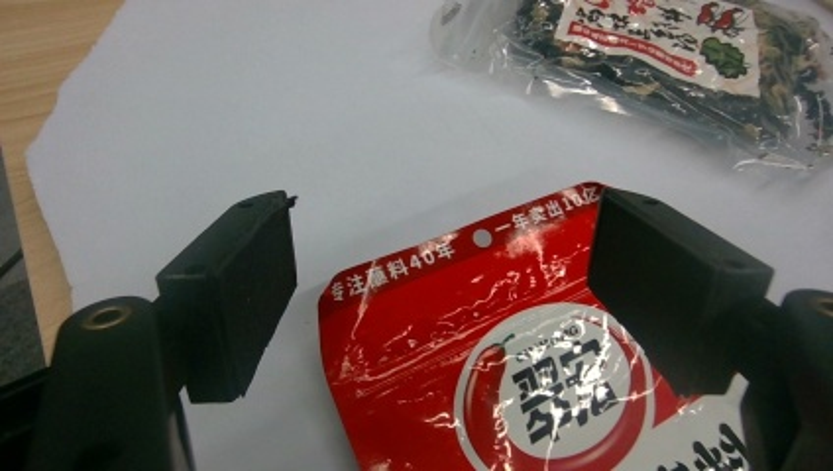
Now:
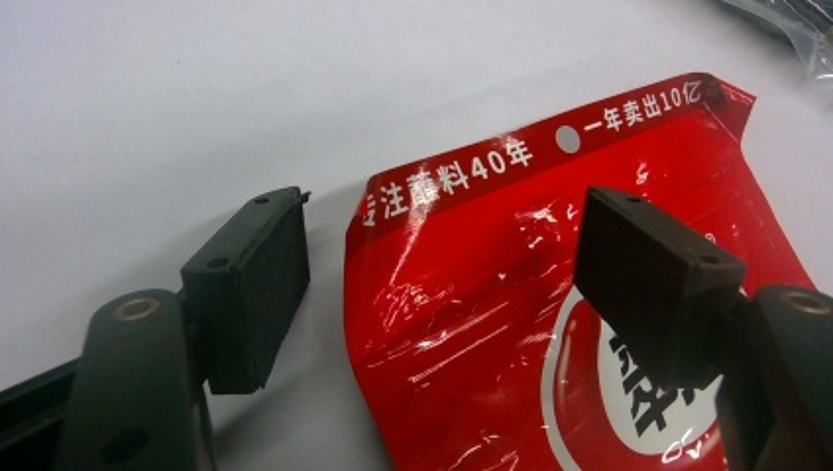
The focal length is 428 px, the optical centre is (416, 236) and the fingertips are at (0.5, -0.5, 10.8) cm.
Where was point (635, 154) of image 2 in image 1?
[539, 244]
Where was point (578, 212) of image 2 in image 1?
[490, 288]
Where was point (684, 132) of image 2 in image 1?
[585, 225]
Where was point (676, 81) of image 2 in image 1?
[574, 189]
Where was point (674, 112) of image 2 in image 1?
[575, 211]
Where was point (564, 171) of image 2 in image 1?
[479, 260]
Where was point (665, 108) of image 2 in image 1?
[566, 209]
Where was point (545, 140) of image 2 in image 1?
[464, 240]
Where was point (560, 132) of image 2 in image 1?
[477, 234]
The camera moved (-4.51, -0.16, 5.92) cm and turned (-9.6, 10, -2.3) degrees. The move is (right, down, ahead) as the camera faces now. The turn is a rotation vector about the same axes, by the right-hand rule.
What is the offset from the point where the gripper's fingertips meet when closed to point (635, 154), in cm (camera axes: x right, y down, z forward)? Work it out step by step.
Match in image 1: (539, 244)
Lens distortion: small
With the camera's turn undone = (539, 244) rotated by (9.6, -10, 2.3) degrees = (463, 176)
Shift in x = 463 − 635 = -172 px
Pixels from centre = 463 − 416 = 47 px
Depth = (focal length × move right − pixels from centre × move ahead) / shift = (428 × (-4.51) − 47 × 5.92) / (-172) = (-1930.28 − 278.24) / (-172) = -2208.52 / (-172) = 12.8 cm
Right of the camera = (x − centre x) × depth / focal length = (635 − 416) × 12.8 / 428 = 6.5 cm
Down from the camera = (y − centre y) × depth / focal length = (154 − 236) × 12.8 / 428 = -2.5 cm
Offset = (right, down, depth) − fingertips = (6.5, -2.5, 12.8) − (0.5, -0.5, 10.8) = (6.0, -2.0, 2.0) cm
Between the fingers? no
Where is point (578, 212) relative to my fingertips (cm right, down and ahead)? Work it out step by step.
Match in image 1: (490, 288)
Lens distortion: small
With the camera's turn undone = (490, 288) rotated by (9.6, -10, 2.3) degrees = (414, 217)
Shift in x = 414 − 578 = -164 px
Pixels from centre = 414 − 416 = -2 px
Depth = (focal length × move right − pixels from centre × move ahead) / shift = (428 × (-4.51) − (-2) × 5.92) / (-164) = (-1930.28 − (-11.84)) / (-164) = -1918.44 / (-164) = 11.7 cm
Right of the camera = (x − centre x) × depth / focal length = (578 − 416) × 11.7 / 428 = 4.4 cm
Down from the camera = (y − centre y) × depth / focal length = (212 − 236) × 11.7 / 428 = -0.7 cm
Offset = (right, down, depth) − fingertips = (4.4, -0.7, 11.7) − (0.5, -0.5, 10.8) = (3.9, -0.2, 0.9) cm
Between the fingers? maybe
